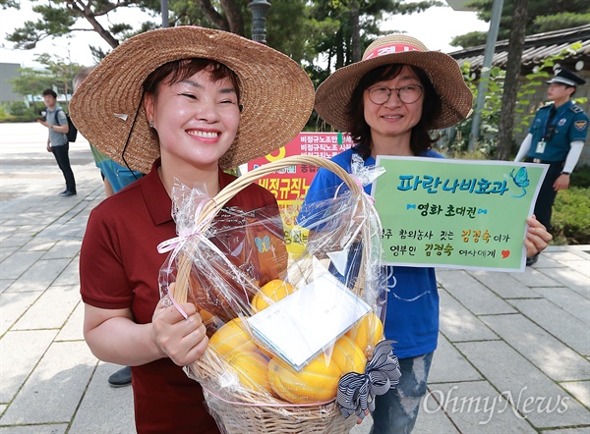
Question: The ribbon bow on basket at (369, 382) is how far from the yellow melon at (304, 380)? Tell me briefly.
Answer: roughly 4.4 inches

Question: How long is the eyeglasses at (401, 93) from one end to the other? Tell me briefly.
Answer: 5.0 inches, roughly.

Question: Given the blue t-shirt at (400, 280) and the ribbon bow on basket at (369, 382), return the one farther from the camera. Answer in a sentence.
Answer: That's the blue t-shirt.

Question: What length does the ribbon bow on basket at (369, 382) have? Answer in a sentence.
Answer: I'd put the ribbon bow on basket at (369, 382) at 5.8 inches.

